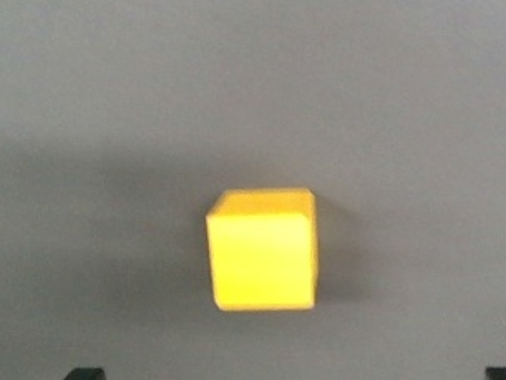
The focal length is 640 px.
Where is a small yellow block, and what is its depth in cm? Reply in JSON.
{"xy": [259, 228], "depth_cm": 32.0}
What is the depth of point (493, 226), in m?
0.371
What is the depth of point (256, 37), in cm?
35.2
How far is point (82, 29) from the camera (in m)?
0.353
